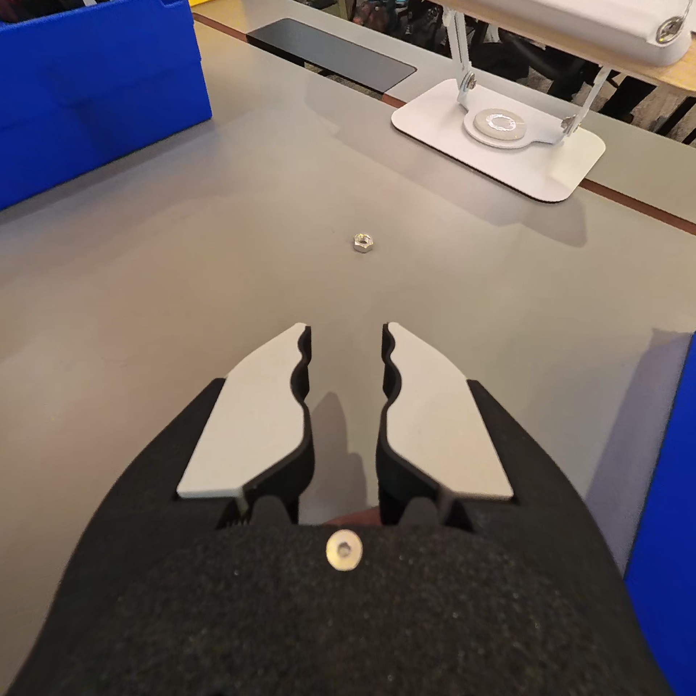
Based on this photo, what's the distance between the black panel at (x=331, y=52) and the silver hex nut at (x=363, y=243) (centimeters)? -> Roughly 39.2 cm.
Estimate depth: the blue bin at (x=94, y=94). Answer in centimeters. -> Roughly 25.3 cm.
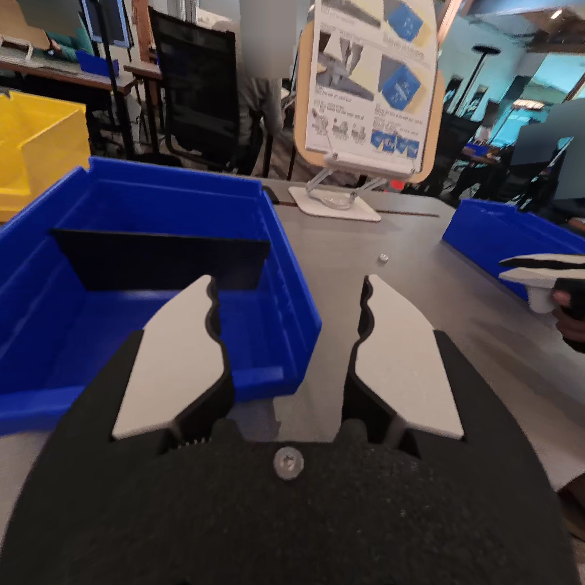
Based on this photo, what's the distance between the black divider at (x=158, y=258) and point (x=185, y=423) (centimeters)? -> Roughly 23.6 cm.
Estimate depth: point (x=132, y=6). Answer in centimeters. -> Roughly 317.7 cm.
